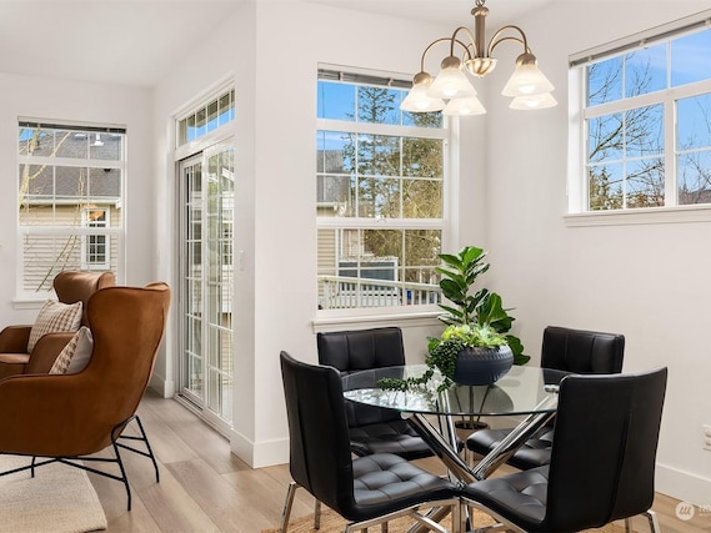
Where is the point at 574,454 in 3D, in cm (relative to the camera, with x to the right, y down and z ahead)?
(65, 56, 195)

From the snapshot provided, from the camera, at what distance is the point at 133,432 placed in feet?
15.3

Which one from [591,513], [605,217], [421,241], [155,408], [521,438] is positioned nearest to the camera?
[591,513]

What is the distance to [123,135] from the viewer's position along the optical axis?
6.35 metres

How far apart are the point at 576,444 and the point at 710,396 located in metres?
1.68

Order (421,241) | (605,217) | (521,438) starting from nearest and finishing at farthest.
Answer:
1. (521,438)
2. (605,217)
3. (421,241)

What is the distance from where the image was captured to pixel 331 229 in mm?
4266

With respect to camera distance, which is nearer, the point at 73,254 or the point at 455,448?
the point at 455,448

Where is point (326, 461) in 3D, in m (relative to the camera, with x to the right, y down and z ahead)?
(-0.09, 0.64, 2.18)

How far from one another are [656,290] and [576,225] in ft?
2.15

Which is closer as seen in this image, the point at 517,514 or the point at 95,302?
the point at 517,514

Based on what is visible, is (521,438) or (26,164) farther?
(26,164)

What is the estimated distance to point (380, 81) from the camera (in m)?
4.41

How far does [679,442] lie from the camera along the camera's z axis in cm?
337

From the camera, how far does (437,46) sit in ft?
14.7

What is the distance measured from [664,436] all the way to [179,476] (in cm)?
264

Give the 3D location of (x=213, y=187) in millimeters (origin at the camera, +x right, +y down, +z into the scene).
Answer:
(-1052, -582, 4913)

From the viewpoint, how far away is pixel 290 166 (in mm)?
4007

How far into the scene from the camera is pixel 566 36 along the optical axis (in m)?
4.01

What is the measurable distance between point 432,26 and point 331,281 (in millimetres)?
1870

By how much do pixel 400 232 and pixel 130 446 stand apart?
2.27 metres

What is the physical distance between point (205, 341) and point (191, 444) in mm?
983

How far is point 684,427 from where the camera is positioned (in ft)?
11.0
